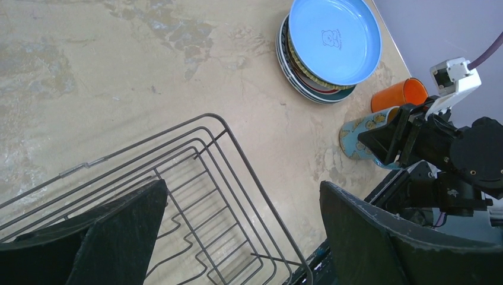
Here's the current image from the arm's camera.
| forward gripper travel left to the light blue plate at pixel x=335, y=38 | 399 millimetres |
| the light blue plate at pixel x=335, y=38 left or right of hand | right |
